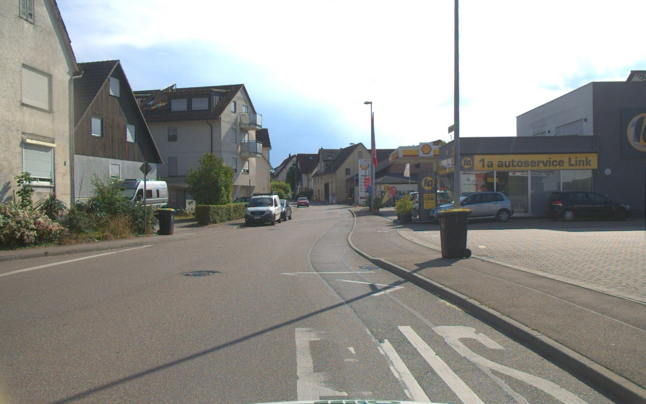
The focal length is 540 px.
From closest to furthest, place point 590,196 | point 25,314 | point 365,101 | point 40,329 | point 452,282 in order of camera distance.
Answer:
point 40,329 < point 25,314 < point 452,282 < point 590,196 < point 365,101

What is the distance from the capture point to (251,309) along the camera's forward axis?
7400mm

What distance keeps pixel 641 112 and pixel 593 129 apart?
2577 mm

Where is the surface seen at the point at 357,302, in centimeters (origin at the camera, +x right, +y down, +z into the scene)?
(42, 143, 783)

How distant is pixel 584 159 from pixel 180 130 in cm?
3631

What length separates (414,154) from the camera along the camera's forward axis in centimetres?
4797

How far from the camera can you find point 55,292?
893cm

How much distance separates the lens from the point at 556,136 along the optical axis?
2932 cm

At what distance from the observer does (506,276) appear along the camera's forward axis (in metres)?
9.30

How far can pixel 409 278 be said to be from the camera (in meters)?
10.1

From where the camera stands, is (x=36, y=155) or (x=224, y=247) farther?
(x=36, y=155)

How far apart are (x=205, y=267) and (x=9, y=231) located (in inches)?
278

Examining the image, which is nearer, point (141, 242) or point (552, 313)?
point (552, 313)

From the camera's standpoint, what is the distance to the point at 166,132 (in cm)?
5244

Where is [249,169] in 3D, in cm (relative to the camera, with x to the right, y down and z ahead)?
(-841, -296, 5779)

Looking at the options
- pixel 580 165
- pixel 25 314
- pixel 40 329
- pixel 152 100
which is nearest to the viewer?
pixel 40 329

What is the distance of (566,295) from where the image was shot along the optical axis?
747cm

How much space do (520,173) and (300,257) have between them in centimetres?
1994

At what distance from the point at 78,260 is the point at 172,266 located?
3.16 metres

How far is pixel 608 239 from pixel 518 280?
7.20 metres

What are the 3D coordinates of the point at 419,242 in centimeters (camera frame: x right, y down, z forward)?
(278, 127, 1666)

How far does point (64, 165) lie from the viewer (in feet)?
71.7

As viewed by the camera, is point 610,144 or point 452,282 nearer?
point 452,282
